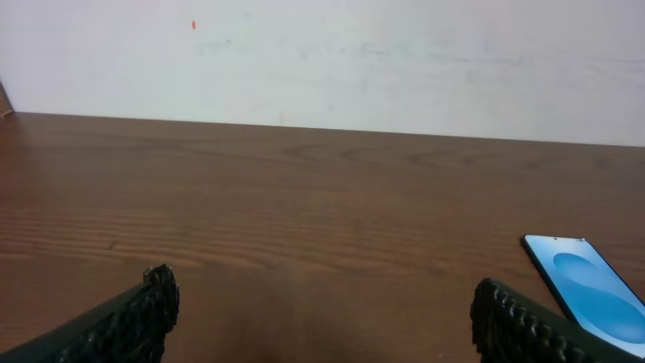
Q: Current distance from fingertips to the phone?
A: Close to 13.2 in.
